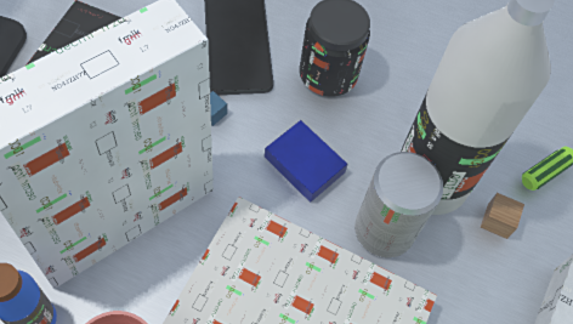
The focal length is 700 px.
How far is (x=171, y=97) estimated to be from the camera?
56.8 centimetres

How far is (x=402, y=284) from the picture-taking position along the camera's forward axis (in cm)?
70.9

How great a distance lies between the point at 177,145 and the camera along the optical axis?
0.64m

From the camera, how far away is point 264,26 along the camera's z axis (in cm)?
87.6

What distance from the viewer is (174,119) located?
0.60m

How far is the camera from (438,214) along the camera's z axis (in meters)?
0.78

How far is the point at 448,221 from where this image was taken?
2.559 feet

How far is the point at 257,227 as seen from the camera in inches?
28.54

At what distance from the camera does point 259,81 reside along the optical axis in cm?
83.7
